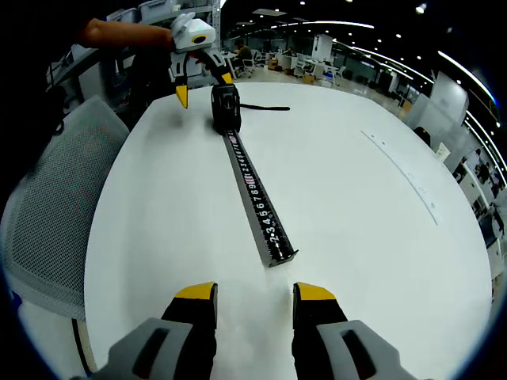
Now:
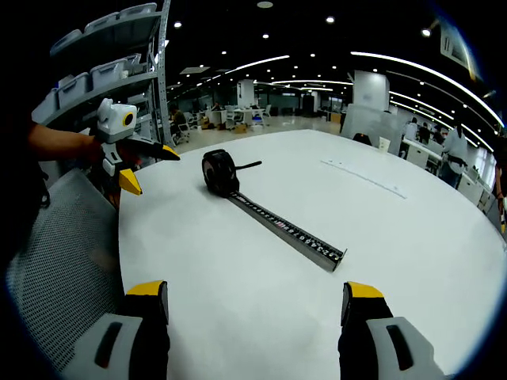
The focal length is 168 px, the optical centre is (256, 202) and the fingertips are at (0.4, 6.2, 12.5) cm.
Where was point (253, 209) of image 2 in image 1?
[236, 153]
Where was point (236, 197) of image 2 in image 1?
[229, 136]
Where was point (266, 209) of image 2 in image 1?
[249, 158]
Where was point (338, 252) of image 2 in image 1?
[289, 248]
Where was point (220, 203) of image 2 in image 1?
[212, 139]
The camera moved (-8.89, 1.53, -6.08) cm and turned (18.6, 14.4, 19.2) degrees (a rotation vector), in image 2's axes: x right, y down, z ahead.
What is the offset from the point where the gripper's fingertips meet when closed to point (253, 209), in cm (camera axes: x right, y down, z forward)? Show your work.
In image 1: (236, 153)
Lens distortion: small
With the camera's turn undone = (236, 153) rotated by (-18.6, -14.4, -19.2) degrees = (186, 224)
Parallax in x = 186 - 253 = -67 px
Pixels from centre = 186 - 256 = -70 px
Depth = (focal length * move right - pixels from centre * move ahead) / parallax = (168 * (-8.89) - (-70) * (-6.08)) / (-67) = (-1493.52 - 425.6) / (-67) = -1919.12 / (-67) = 28.6 cm
Right of the camera ≈ -0.4 cm
Down from the camera ≈ 1.3 cm
Offset = (right, down, depth) - fingertips = (-0.4, 1.3, 28.6) - (0.4, 6.2, 12.5) = (-0.8, -4.9, 16.1) cm
Is that point where the fingertips would close? no
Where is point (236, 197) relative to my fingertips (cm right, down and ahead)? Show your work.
In image 1: (229, 136)
Lens distortion: small
With the camera's turn undone = (229, 136) rotated by (-18.6, -14.4, -19.2) degrees = (174, 210)
Parallax in x = 174 - 236 = -62 px
Pixels from centre = 174 - 256 = -82 px
Depth = (focal length * move right - pixels from centre * move ahead) / parallax = (168 * (-8.89) - (-82) * (-6.08)) / (-62) = (-1493.52 - 498.56) / (-62) = -1992.08 / (-62) = 32.1 cm
Right of the camera = (x - centre x) * depth / focal length = (236 - 256) * 32.1 / 168 = -3.8 cm
Down from the camera = (y - centre y) * depth / focal length = (197 - 202) * 32.1 / 168 = -1.0 cm
Offset = (right, down, depth) - fingertips = (-3.8, -1.0, 32.1) - (0.4, 6.2, 12.5) = (-4.2, -7.2, 19.6) cm
Is that point where the fingertips would close? no
